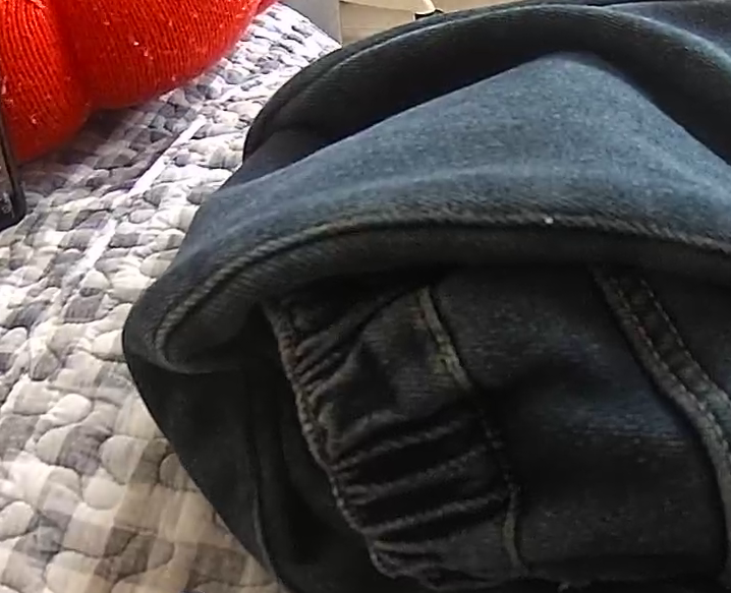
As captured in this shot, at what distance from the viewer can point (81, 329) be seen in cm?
28.3

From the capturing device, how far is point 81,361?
0.882ft

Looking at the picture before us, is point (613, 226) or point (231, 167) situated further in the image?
point (231, 167)

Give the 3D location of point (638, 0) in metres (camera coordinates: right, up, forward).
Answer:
(0.088, 0.103, 0.233)

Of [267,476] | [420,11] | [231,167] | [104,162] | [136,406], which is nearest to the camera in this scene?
[267,476]

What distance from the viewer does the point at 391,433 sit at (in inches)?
5.96

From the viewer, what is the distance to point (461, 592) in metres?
0.168

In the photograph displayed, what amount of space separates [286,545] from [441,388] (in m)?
0.072

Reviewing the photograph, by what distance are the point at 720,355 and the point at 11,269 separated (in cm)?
31.1

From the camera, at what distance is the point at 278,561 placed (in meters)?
0.186

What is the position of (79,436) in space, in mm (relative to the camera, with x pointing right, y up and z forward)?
(-98, -44, 244)

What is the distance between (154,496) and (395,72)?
15.3 centimetres

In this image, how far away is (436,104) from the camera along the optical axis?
21.0 centimetres

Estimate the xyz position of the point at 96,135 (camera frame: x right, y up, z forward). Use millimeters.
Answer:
(-162, 100, 432)

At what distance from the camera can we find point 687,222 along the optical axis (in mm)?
144

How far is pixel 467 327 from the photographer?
14.9cm

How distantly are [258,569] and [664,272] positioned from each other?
135 mm

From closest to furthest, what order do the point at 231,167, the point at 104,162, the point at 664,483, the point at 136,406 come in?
the point at 664,483 → the point at 136,406 → the point at 231,167 → the point at 104,162

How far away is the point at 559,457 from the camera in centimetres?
14.1

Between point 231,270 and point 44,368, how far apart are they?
0.147 meters

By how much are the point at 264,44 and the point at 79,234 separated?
272 mm

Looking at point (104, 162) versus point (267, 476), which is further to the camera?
point (104, 162)

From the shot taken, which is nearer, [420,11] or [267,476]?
[267,476]
